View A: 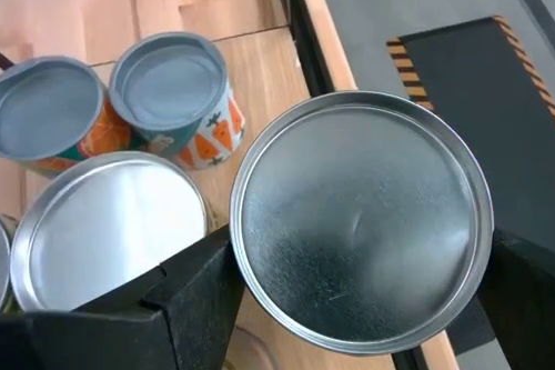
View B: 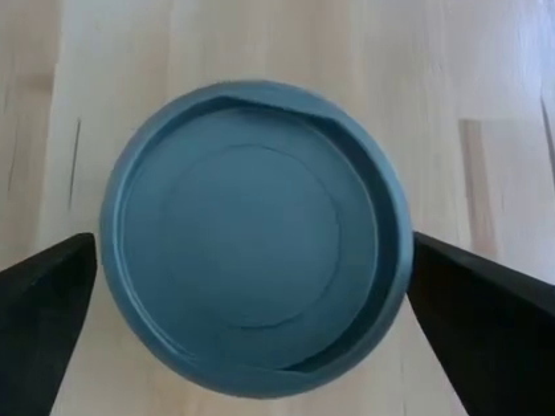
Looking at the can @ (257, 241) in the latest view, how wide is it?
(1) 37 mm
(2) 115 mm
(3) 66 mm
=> (3)
